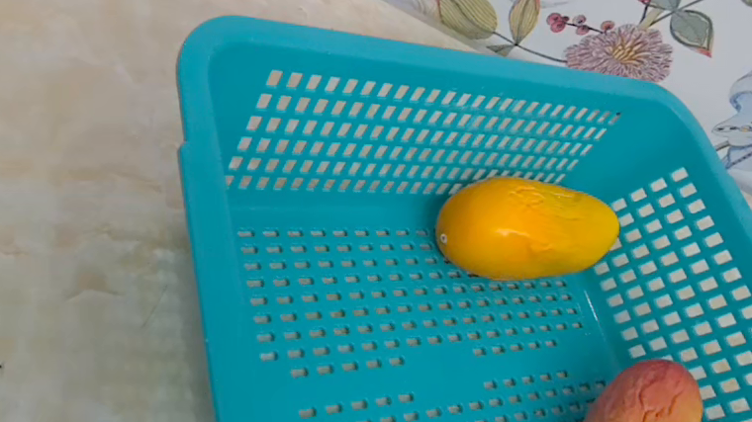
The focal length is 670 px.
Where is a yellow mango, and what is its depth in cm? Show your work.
Position in the image: (515, 227)
Endpoints: (522, 278), (532, 181)
Span in the image = sqrt((532 - 522)^2 + (278 - 181)^2) = 98 px
Actual span ≈ 5.3 cm
Distance from the camera = focal length * actual span / span in the image = 670 * 5.3 / 98 = 36.2 cm
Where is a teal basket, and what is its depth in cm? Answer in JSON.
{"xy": [409, 383], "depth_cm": 35.5}
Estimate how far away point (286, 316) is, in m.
0.346
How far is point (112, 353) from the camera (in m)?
0.300
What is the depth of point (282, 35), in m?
0.289
